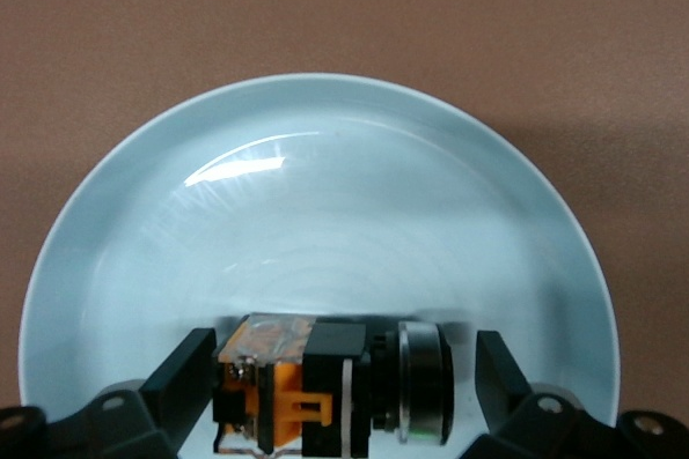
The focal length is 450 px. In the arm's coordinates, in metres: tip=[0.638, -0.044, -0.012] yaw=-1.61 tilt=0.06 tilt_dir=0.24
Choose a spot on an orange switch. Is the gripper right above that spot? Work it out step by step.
Orange switch: pixel (329, 389)
Going straight down, the gripper lands at: (346, 355)
Gap right in the picture ~ 0.000 m
Gap up in the picture ~ 0.009 m, ignoring height (the point only appears below the landing spot because of the viewpoint)
Picture right, in the arm's axes = (cos(yaw), sin(yaw)) = (cos(-1.61), sin(-1.61)) = (-0.039, -0.999)
Picture up, in the arm's axes = (-sin(yaw), cos(yaw)) = (0.999, -0.039)
Move = gap right * picture right + gap up * picture up = 0.000 * (-0.039, -0.999) + 0.009 * (0.999, -0.039) = (0.009, 0.000) m
New position = tip + move = (0.638, -0.044) + (0.009, 0.000) = (0.647, -0.044) m
Length of the move = sqrt(0.009**2 + 0.000**2) = 0.009 m
Lined up (within 0.02 m)? 0.009 < 0.02, so yes
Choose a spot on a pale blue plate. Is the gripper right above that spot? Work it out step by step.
Pale blue plate: pixel (324, 193)
Going straight down, the gripper lands at: (346, 355)
Gap right in the picture ~ -0.004 m
Gap up in the picture ~ 0.061 m
Picture right, in the arm's axes = (cos(yaw), sin(yaw)) = (cos(-1.61), sin(-1.61)) = (-0.039, -0.999)
Picture up, in the arm's axes = (-sin(yaw), cos(yaw)) = (0.999, -0.039)
Move = gap right * picture right + gap up * picture up = -0.004 * (-0.039, -0.999) + 0.061 * (0.999, -0.039) = (0.061, 0.002) m
New position = tip + move = (0.638, -0.044) + (0.061, 0.002) = (0.699, -0.042) m
Length of the move = sqrt(0.061**2 + 0.002**2) = 0.061 m
Lined up (within 0.02 m)? 0.061 >= 0.02, so no
